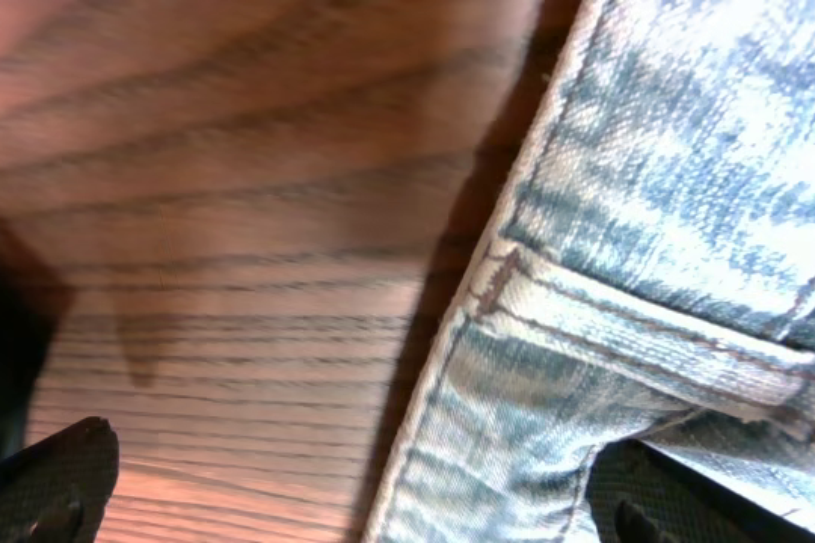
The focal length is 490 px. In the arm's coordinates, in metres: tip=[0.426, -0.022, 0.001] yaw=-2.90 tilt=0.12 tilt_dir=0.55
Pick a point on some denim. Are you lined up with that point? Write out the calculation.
Denim: pixel (639, 325)
Spot straight below the gripper: (354, 410)
Offset right in the picture ≈ 0.047 m
Offset up in the picture ≈ 0.030 m
Picture right, in the arm's axes = (cos(yaw), sin(yaw)) = (cos(-2.90), sin(-2.90)) = (-0.971, -0.239)
Picture up, in the arm's axes = (-sin(yaw), cos(yaw)) = (0.239, -0.971)
Move = offset right × picture right + offset up × picture up = 0.047 × (-0.971, -0.239) + 0.030 × (0.239, -0.971) = (-0.038, -0.040) m
New position = tip + move = (0.426, -0.022) + (-0.038, -0.040) = (0.388, -0.062) m
Length of the move = √((-0.038)² + (-0.040)²) = 0.055 m
Lined up (within 0.02 m)? 0.055 ≥ 0.02, so no
